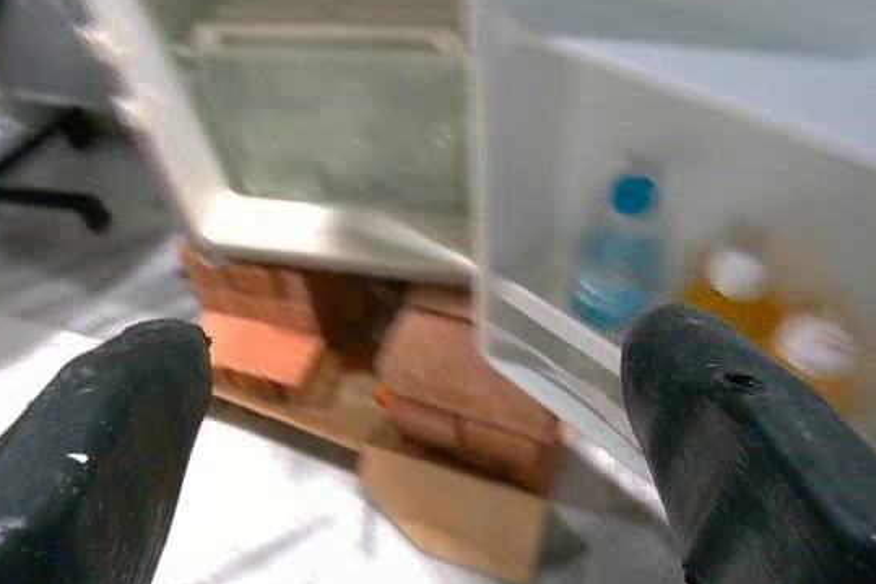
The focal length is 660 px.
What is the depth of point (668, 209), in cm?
44.4
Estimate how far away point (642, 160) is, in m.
0.427
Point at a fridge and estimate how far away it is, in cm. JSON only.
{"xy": [561, 49], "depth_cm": 38.3}
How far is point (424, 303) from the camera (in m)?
0.818
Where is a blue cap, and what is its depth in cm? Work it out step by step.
Position in the image: (634, 187)
Edge pixels: (613, 195), (654, 195)
Size in pixels = 654 - 613 = 41 px
Physical size ≈ 2.6 cm
Distance from the camera = focal length * physical size / size in pixels = 660 * 2.6 / 41 = 41.9 cm
